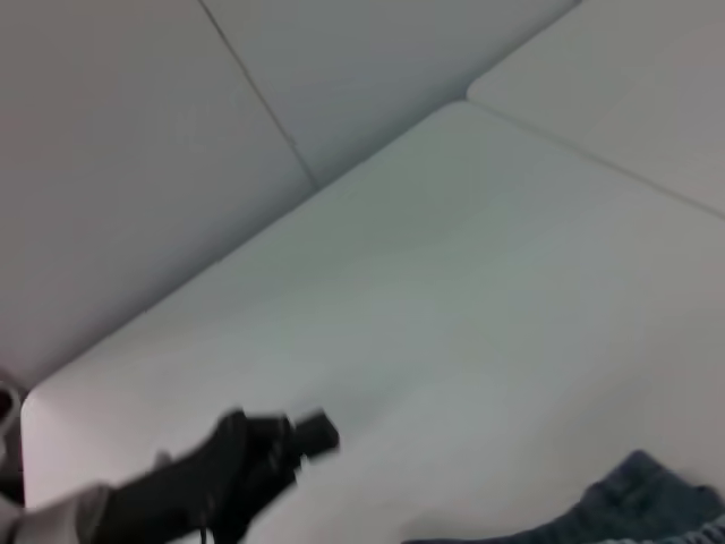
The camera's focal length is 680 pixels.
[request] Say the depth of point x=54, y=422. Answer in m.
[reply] 0.676 m
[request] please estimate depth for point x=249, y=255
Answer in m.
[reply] 0.736 m
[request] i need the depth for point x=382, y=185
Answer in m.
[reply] 0.718 m
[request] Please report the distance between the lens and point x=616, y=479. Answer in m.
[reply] 0.372 m
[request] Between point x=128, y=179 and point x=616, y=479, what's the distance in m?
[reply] 0.530 m
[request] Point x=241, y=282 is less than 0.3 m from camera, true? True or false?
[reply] false
